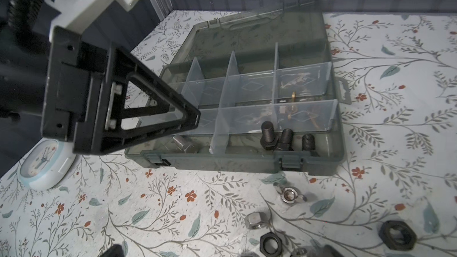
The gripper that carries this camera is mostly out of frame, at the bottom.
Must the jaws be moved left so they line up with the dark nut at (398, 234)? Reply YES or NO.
NO
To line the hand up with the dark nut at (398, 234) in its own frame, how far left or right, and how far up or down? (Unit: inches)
Move 6.8 in to the right and 2.8 in down.
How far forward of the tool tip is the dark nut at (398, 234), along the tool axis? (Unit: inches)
3.0 in more.
